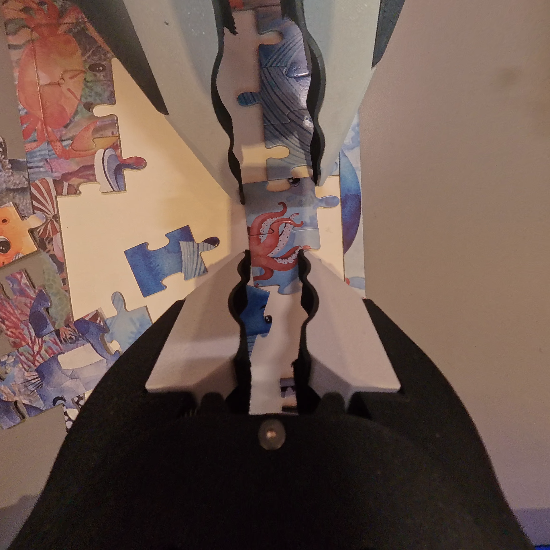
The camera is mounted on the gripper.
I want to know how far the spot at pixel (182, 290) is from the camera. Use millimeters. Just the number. 158
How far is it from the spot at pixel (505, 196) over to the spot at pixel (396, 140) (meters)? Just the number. 0.081
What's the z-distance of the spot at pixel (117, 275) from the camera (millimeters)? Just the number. 157
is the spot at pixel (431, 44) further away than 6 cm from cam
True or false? true
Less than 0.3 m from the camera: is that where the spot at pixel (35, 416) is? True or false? true
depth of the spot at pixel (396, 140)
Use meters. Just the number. 0.149
